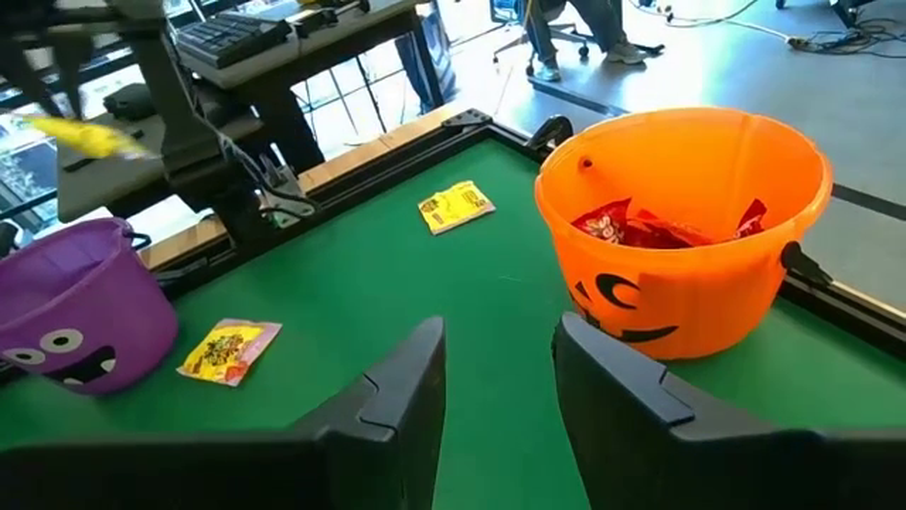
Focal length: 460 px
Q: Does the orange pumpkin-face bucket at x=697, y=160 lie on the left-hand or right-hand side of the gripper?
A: right
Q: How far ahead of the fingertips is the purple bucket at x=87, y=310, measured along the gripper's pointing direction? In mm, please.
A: 260 millimetres
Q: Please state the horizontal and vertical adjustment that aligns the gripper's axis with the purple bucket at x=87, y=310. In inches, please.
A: left 13.4 inches, then down 5.1 inches
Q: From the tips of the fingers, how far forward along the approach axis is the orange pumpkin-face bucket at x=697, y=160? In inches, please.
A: 11.0 inches
